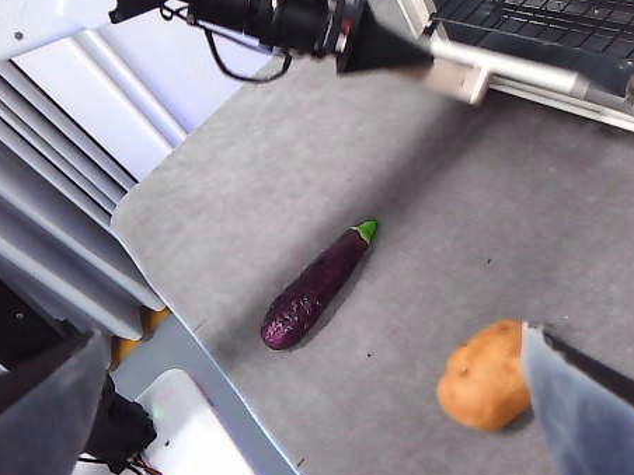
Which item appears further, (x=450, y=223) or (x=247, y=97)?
(x=247, y=97)

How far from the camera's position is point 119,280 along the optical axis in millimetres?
1729

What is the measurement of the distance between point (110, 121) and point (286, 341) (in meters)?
1.043

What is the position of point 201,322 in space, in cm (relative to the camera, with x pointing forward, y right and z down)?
(71.4, -13.0, 9.6)

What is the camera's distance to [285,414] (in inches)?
23.30

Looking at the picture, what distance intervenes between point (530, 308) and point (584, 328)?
0.046 metres

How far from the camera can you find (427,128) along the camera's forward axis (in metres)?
0.724

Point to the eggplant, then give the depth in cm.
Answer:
[317, 289], 62.4 cm

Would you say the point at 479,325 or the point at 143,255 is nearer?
the point at 479,325

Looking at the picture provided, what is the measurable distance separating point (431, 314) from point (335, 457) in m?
0.151

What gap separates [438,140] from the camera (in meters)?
0.703

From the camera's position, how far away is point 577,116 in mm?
629

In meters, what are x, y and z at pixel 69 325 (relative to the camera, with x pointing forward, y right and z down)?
(0.586, -0.227, 0.081)

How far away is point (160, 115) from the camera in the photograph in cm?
153.4

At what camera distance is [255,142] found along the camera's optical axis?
869 millimetres

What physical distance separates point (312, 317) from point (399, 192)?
0.172 metres

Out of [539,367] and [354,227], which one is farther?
[354,227]

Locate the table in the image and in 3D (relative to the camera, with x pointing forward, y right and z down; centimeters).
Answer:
(464, 219), at (62.3, 14.6, -1.8)

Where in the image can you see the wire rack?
(535, 7)

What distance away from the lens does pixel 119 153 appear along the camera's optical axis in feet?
5.018
